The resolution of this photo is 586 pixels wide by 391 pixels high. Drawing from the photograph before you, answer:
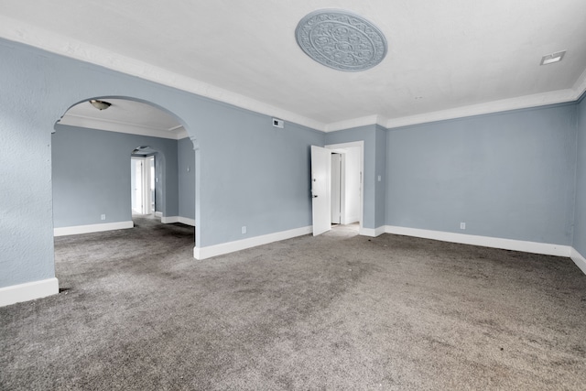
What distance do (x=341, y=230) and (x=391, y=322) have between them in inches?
165

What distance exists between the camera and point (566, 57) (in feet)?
9.42

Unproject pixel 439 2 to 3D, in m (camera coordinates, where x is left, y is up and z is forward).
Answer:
(-1.20, 1.59, 2.04)

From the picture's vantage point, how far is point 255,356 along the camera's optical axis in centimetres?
166

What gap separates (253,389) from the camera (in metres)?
1.38

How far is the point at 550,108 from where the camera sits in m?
4.02

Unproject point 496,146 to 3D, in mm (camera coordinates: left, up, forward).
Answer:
(-3673, 891, 4473)

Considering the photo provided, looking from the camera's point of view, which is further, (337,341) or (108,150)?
(108,150)

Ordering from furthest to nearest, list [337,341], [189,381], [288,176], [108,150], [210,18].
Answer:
[108,150]
[288,176]
[210,18]
[337,341]
[189,381]

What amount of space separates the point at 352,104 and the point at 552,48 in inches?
101

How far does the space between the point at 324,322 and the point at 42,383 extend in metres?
1.81

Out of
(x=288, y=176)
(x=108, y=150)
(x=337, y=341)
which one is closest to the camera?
(x=337, y=341)

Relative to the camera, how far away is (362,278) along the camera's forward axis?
3043 mm

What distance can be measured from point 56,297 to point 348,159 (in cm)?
660

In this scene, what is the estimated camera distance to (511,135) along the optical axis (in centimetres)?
434

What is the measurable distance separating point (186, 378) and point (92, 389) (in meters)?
0.49

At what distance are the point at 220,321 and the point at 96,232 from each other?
18.4 feet

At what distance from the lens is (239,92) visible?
4.00m

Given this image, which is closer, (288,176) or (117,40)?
(117,40)

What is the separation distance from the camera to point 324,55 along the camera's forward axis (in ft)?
9.25

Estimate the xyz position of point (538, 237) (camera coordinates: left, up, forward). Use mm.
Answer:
(-4115, -705, 4152)

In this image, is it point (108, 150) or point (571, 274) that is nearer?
point (571, 274)

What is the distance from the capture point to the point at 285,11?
7.02 feet
